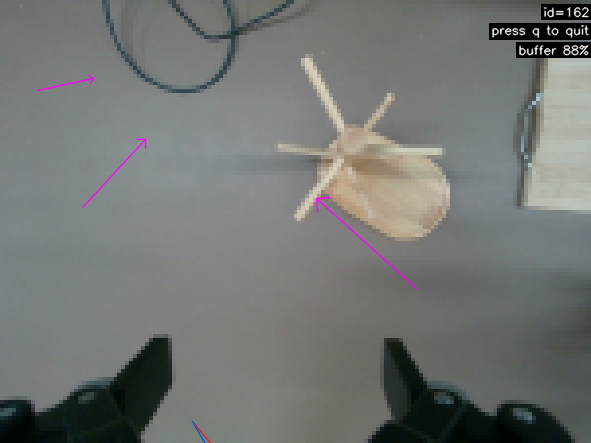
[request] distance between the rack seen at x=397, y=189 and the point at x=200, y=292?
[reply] Approx. 37.8 centimetres.
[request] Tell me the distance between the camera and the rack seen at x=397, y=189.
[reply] Approx. 57.5 centimetres.
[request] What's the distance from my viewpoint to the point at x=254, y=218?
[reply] Approx. 60.9 centimetres.
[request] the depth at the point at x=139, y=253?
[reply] Approx. 63.1 centimetres.
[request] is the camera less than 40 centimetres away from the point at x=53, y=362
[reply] No.
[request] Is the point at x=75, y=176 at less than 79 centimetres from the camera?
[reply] Yes.
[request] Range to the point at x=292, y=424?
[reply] Approx. 64.1 centimetres.
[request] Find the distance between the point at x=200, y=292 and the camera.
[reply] Approx. 63.0 centimetres.
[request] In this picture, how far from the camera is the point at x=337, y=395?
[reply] Approx. 62.9 centimetres.
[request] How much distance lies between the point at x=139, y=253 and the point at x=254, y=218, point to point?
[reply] Approx. 21.6 centimetres.
